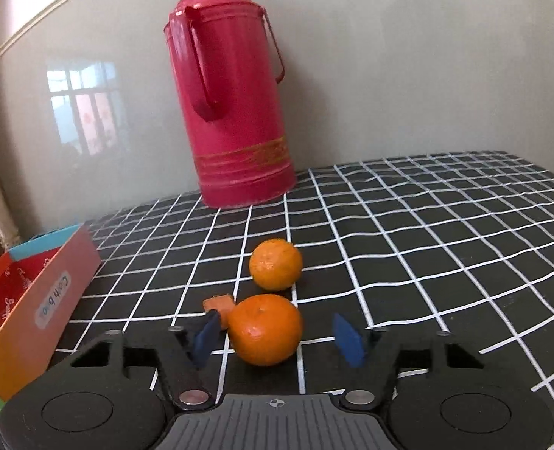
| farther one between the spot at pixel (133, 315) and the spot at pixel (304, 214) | the spot at pixel (304, 214) |
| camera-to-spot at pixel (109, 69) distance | 418 mm |
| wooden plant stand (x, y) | not in this picture |
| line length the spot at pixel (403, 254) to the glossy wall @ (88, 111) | 597 mm |
